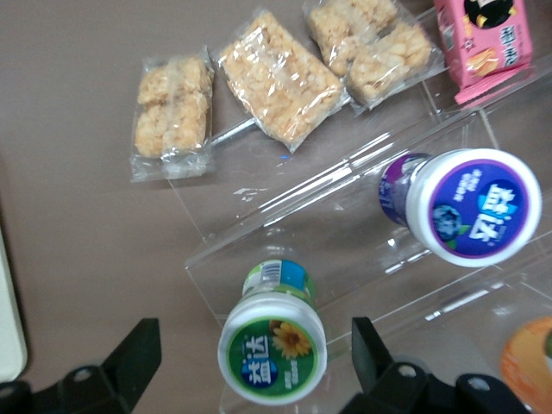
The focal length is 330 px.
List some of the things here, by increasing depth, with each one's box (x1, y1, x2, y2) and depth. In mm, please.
white plastic object: [405, 148, 542, 267], 147 mm
white plastic object: [218, 260, 327, 405], 164 mm
pink snack package: [434, 0, 533, 104], 237 mm
clear plastic shelf: [170, 9, 442, 239], 322 mm

